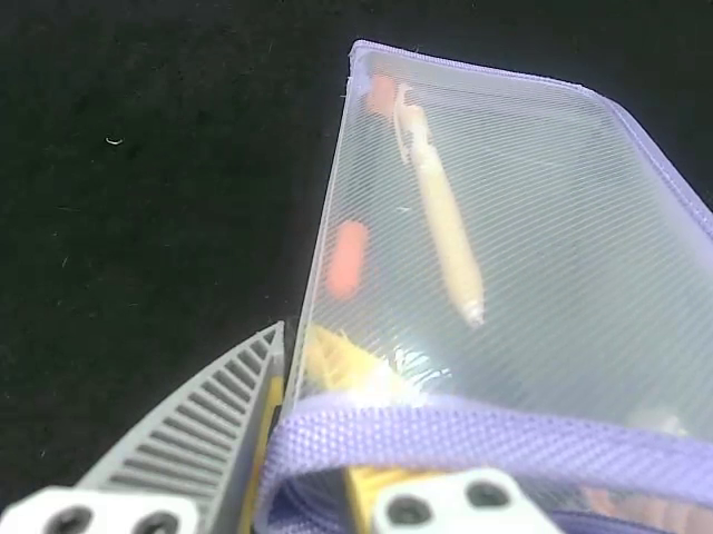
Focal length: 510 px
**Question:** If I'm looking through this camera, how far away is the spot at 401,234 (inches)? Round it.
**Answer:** About 9in

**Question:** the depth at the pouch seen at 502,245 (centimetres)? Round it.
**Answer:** About 23cm

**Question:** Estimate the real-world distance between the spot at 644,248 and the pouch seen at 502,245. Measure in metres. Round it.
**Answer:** About 0.07m

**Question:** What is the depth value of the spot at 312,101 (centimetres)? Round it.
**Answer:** About 24cm

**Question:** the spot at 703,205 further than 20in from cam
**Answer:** No

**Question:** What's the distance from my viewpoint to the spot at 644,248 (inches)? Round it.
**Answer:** About 9in

